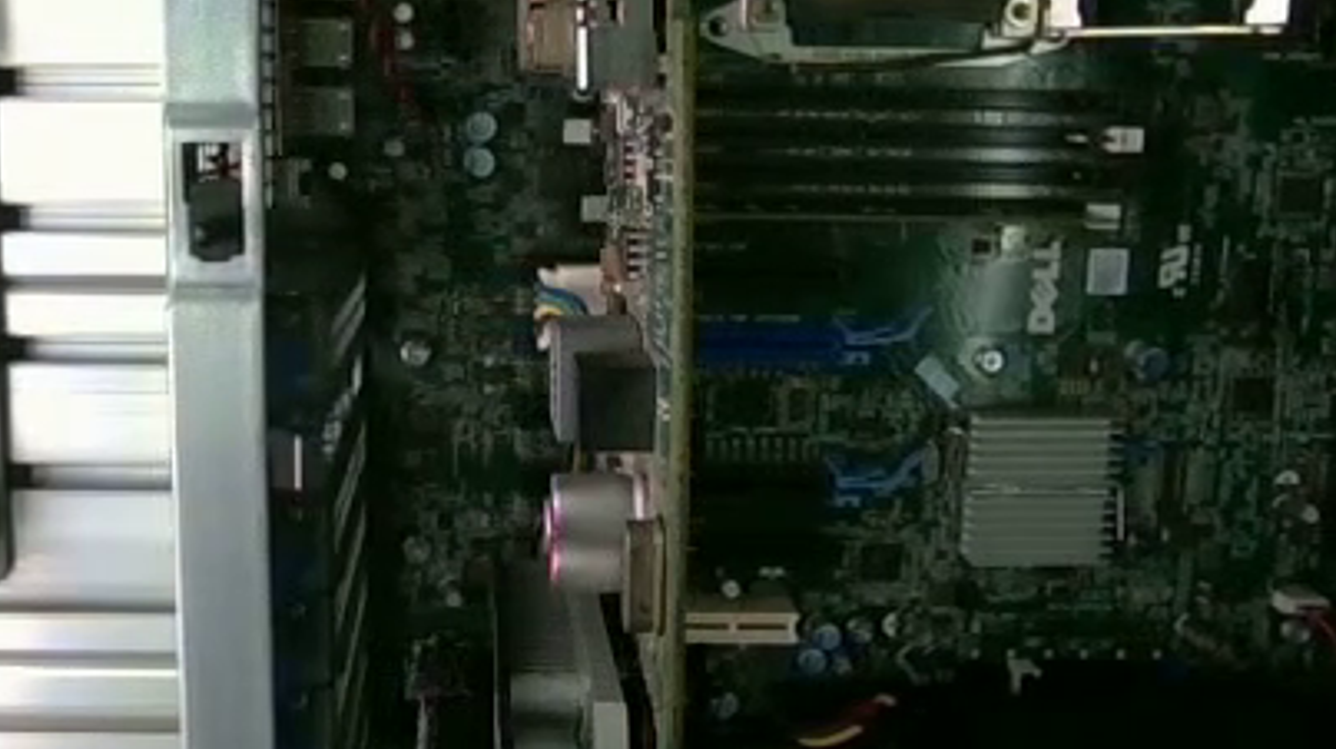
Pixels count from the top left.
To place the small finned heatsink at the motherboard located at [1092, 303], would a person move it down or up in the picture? up
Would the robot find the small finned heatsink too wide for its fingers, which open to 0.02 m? yes
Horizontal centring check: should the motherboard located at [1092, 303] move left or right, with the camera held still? left
